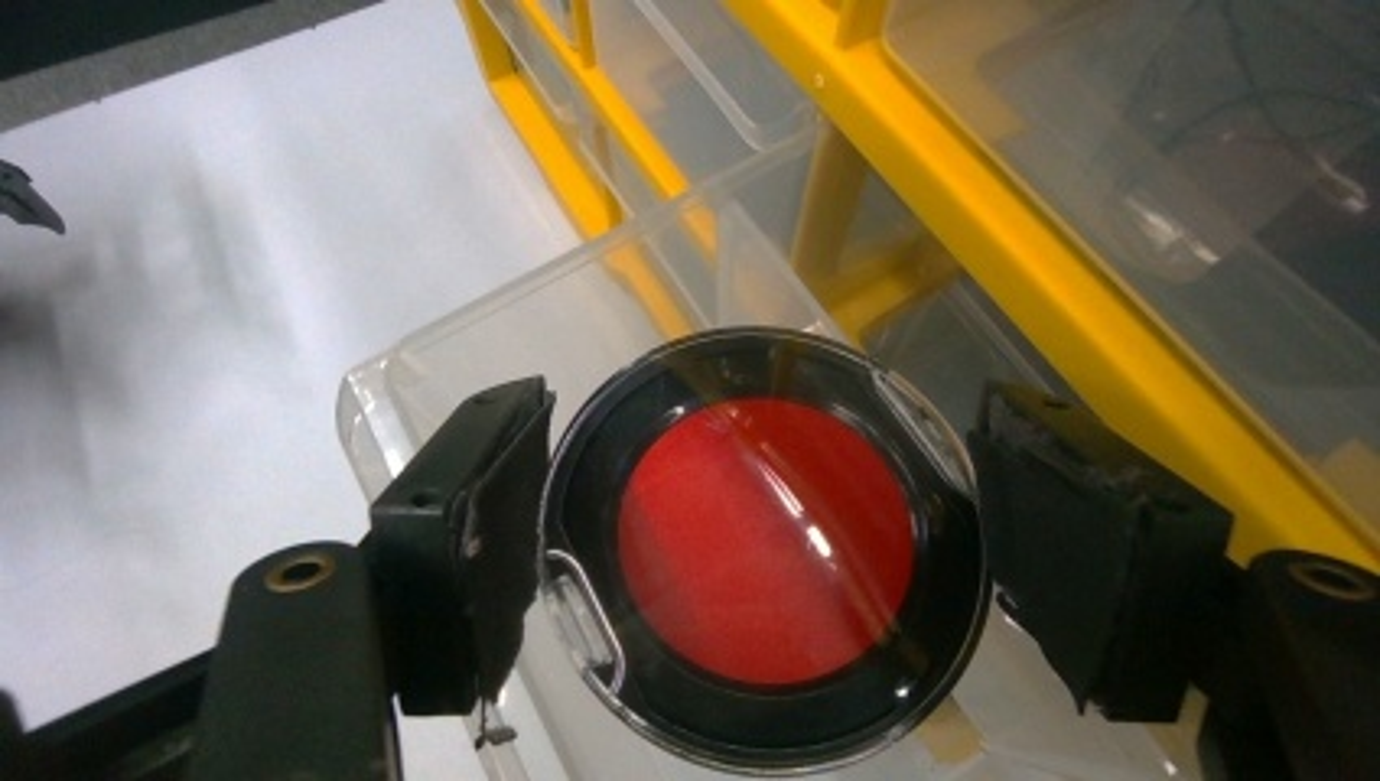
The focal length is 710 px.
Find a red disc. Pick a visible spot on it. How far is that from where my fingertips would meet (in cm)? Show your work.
Where the fingertips would meet: pixel (744, 444), depth ≈ 11.2 cm
Red disc: pixel (763, 515), depth ≈ 8.2 cm
Ahead = object depth - fingertip depth = 8.2 - 11.2 = -3.0 cm
Right of the fingertips ≈ 0.0 cm
Down from the fingertips ≈ 0.6 cm
Total distance = sqrt(ahead^2 + right^2 + down^2) = sqrt((-3.0)^2 + 0.0^2 + 0.6^2) = 3.1 cm
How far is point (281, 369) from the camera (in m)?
0.335
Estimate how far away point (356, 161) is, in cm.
38.5
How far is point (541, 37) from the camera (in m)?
0.263
